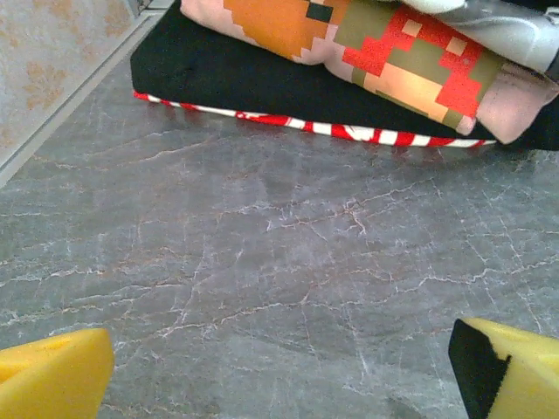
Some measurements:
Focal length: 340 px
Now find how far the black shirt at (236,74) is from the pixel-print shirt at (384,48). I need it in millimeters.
86 mm.
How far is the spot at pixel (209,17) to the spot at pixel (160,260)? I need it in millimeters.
148 mm.
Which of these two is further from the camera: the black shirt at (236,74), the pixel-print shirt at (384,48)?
The black shirt.
